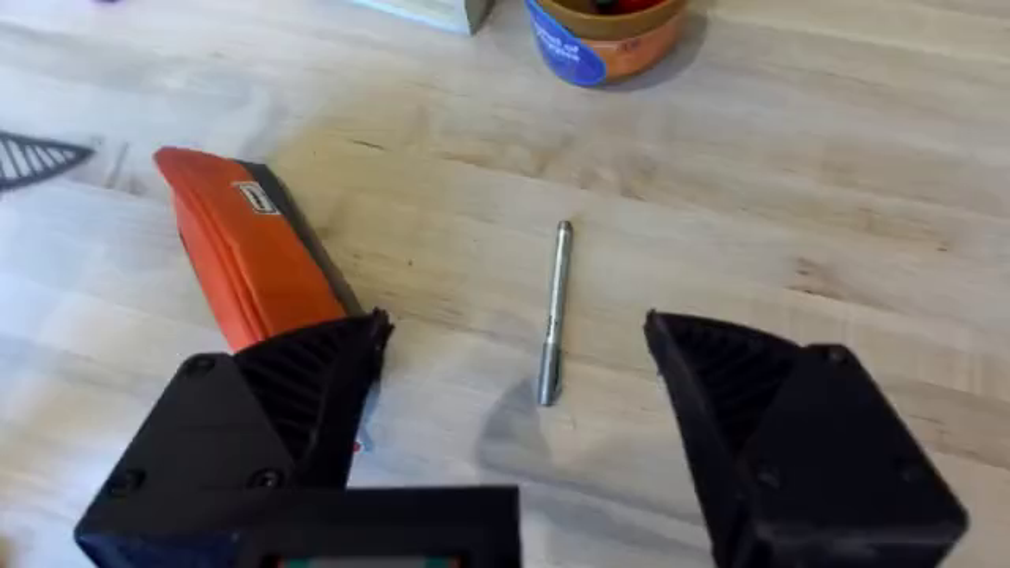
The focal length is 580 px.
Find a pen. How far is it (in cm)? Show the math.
Position in the image: (551, 308)
Edge pixels: (547, 406), (562, 222)
Span in the image = √((562 − 547)² + (406 − 222)²) = 185 px
True span ≈ 14.1 cm
Depth = focal length × true span ÷ span in the image = 580 × 14.1 ÷ 185 = 44.2 cm
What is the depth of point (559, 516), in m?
0.399
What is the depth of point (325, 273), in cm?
46.1
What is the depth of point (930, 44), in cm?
47.6
